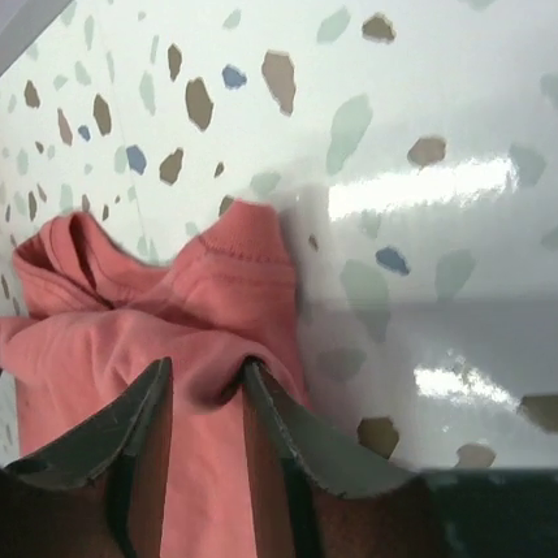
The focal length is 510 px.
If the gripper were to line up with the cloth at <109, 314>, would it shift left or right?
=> Left.
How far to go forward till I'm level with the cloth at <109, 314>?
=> 0.053 m.
